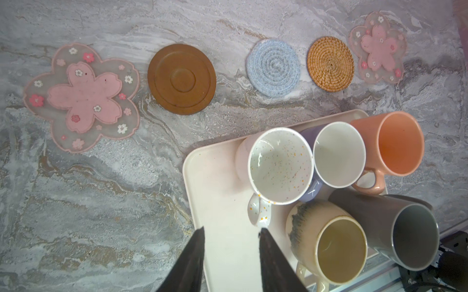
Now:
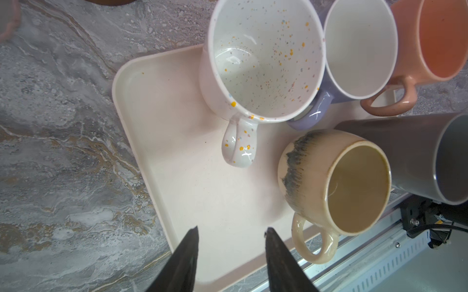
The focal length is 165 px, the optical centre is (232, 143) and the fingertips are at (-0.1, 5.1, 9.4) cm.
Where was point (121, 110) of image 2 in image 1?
[186, 178]
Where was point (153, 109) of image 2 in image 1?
[203, 177]
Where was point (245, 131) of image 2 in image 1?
[264, 207]
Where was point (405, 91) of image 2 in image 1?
[376, 180]
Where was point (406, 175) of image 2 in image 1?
[378, 243]
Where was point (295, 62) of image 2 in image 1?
[296, 160]
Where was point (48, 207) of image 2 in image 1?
[133, 238]
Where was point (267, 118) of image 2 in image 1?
[277, 202]
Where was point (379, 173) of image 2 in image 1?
[358, 239]
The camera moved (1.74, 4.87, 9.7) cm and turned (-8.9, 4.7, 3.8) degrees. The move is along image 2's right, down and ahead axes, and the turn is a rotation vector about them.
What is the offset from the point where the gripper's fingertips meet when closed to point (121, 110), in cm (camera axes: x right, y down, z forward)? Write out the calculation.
Match in image 1: (186, 178)
Lens distortion: small
Without the rotation = (186, 178) rotated by (8.9, -4.7, -3.8) degrees = (174, 156)
Shift in x = 174 - 121 = 53 px
Pixels from centre = 174 - 232 = -58 px
Depth = (focal length × move right - pixels from centre × move ahead) / shift = (165 × 1.74 - (-58) × 9.7) / 53 = (287.1 - (-562.6)) / 53 = 849.7 / 53 = 16.0 cm
Right of the camera ≈ -10.8 cm
Down from the camera ≈ -2.9 cm
From the fingertips = (right, down, depth) - fingertips = (-10.8, -2.9, 16.0) - (-0.1, 5.1, 9.4) = (-10.7, -8.0, 6.6) cm
Would the fingertips close on that exact spot? no
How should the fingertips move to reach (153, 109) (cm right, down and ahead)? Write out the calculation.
Match in image 1: (203, 177)
Lens distortion: small, but non-square pixels can throw off triangulation
Depth by eye ≈ 18.0 cm
Right of the camera ≈ -8.6 cm
Down from the camera ≈ -3.5 cm
From the fingertips = (right, down, depth) - fingertips = (-8.6, -3.5, 18.0) - (-0.1, 5.1, 9.4) = (-8.5, -8.6, 8.6) cm
Would the fingertips close on that exact spot? no
